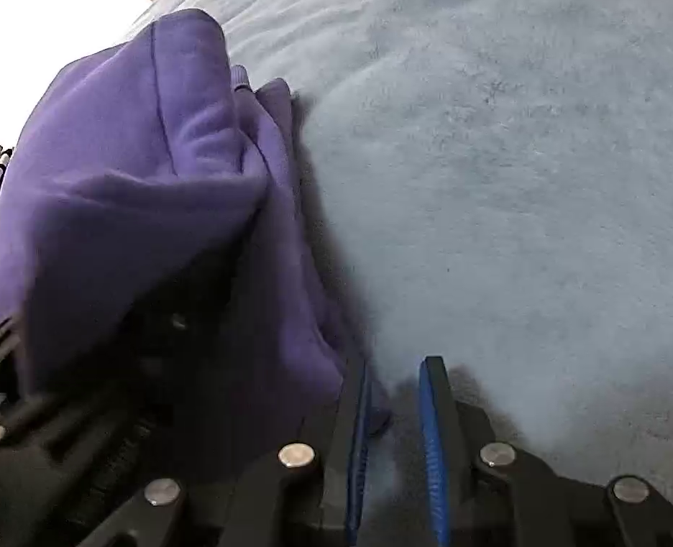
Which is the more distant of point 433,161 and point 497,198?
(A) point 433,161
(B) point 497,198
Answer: A
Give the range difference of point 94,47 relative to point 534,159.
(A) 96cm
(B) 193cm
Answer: A
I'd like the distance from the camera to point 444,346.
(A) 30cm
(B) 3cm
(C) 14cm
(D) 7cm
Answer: C
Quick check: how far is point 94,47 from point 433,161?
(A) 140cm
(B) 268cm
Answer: A
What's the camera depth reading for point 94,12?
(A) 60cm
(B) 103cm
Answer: B
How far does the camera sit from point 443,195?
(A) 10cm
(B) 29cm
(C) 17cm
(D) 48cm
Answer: C
